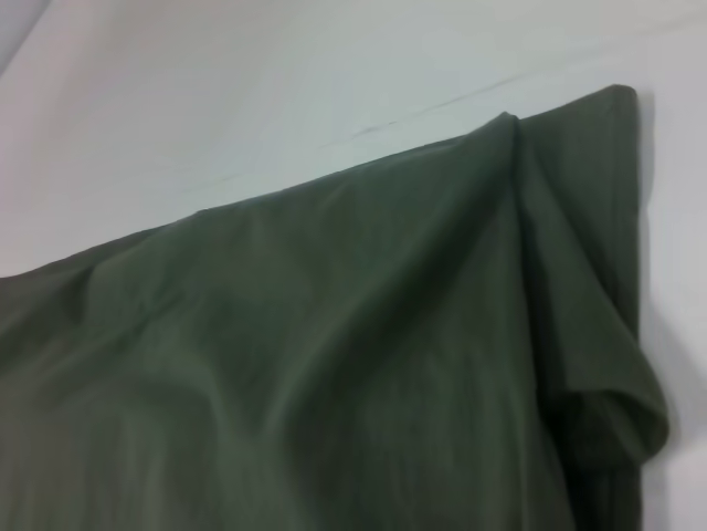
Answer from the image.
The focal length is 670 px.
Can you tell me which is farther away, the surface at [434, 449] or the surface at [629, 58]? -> The surface at [629, 58].
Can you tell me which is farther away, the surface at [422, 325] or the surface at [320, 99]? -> The surface at [320, 99].
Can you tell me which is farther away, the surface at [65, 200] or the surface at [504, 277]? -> The surface at [65, 200].
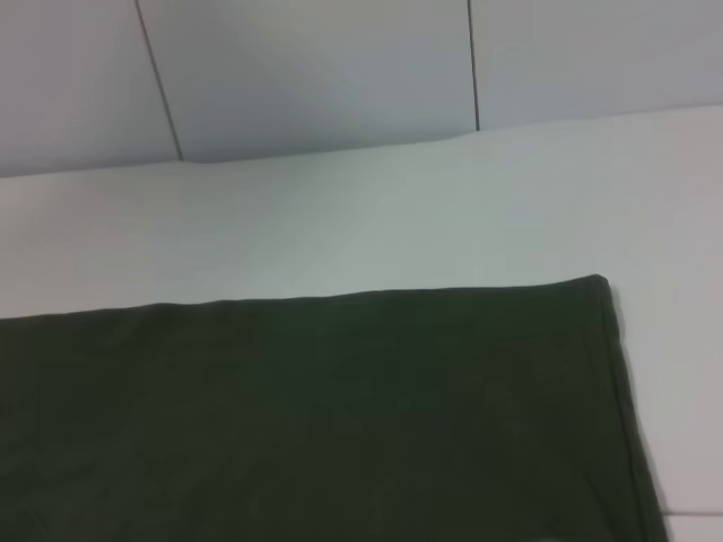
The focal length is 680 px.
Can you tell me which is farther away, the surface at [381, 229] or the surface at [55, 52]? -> The surface at [55, 52].
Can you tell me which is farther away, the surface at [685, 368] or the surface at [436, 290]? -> The surface at [436, 290].
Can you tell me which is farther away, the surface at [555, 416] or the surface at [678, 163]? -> The surface at [678, 163].
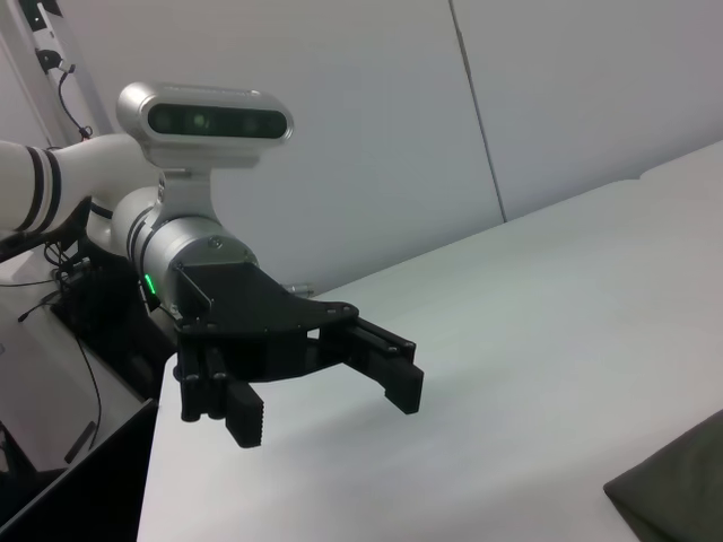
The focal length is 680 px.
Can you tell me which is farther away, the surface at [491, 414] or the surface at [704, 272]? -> The surface at [704, 272].
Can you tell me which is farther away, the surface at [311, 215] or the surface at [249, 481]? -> The surface at [311, 215].
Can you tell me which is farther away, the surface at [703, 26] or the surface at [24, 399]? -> The surface at [24, 399].
